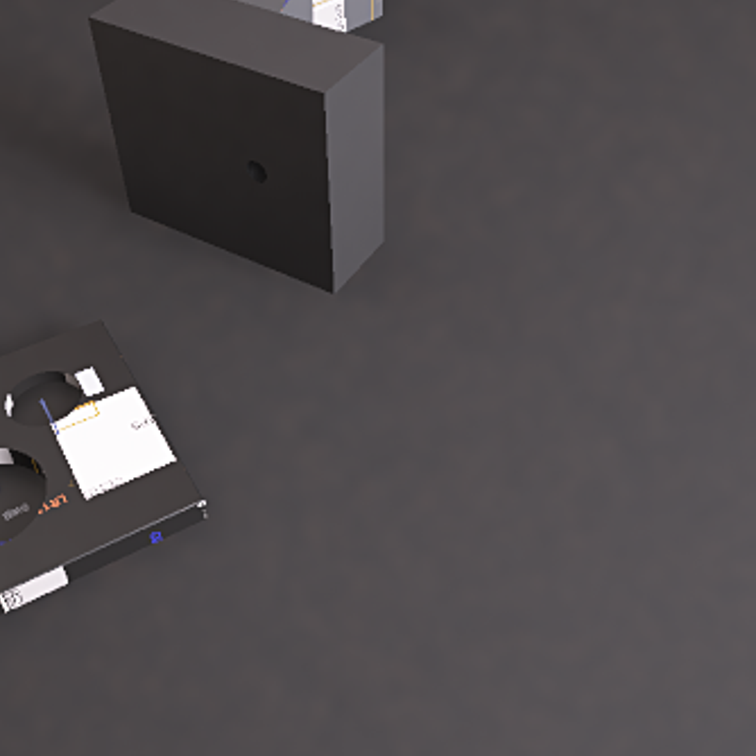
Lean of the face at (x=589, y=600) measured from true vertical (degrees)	90°
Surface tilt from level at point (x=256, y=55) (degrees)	0°
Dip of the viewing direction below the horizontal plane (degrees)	47°
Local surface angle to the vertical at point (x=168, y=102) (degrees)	0°
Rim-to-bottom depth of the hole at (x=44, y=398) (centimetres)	0.6 cm
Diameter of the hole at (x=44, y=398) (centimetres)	2.9 cm
